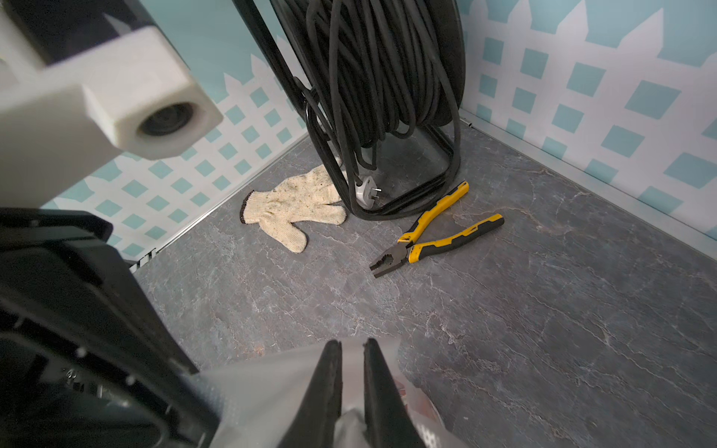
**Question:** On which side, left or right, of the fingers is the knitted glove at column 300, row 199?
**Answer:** Left, as far as I can tell.

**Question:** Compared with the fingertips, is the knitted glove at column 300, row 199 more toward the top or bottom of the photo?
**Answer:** The knitted glove at column 300, row 199 is nearer the top of the photo than the fingertips.

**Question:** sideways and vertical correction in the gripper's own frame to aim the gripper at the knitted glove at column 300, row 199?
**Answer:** Move the gripper 97 millimetres left and 85 millimetres down.

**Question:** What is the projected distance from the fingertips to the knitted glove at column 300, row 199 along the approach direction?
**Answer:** Looks like 349 millimetres.

